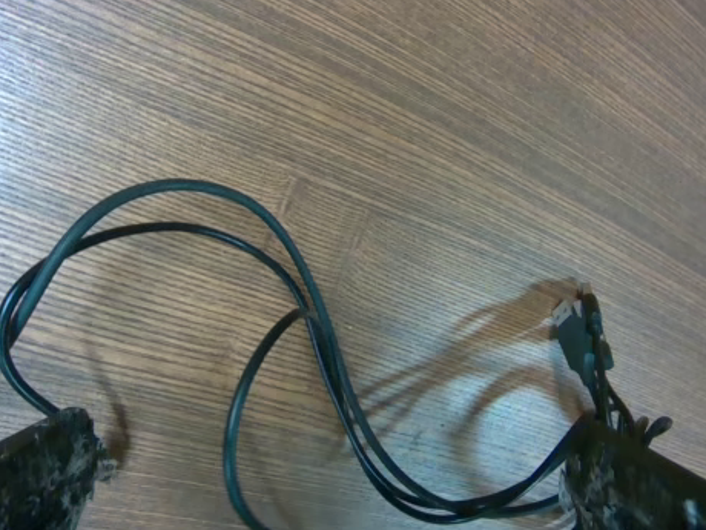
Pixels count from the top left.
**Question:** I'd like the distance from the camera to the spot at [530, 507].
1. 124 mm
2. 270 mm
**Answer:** 2.

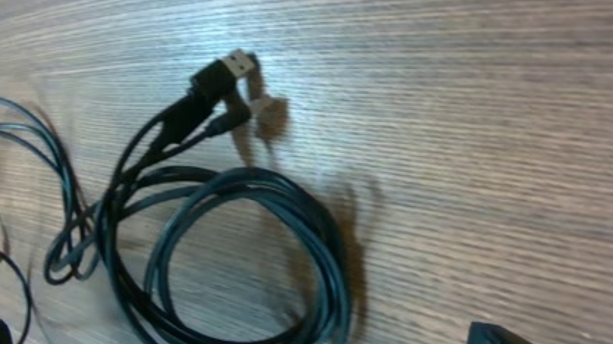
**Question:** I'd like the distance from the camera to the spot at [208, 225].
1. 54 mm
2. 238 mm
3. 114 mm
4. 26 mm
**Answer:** 2.

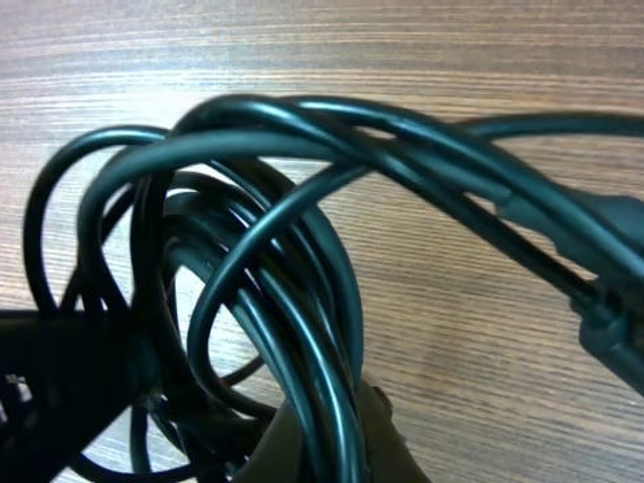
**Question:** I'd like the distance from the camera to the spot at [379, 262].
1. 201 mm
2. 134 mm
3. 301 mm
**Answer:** 1.

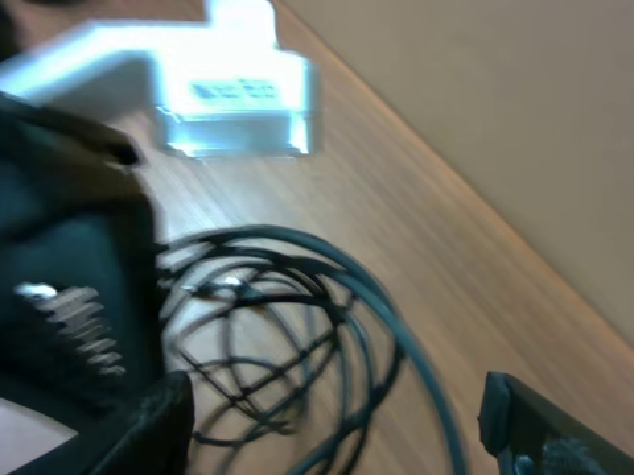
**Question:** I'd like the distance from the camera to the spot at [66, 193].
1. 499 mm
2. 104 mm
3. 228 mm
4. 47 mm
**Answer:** 2.

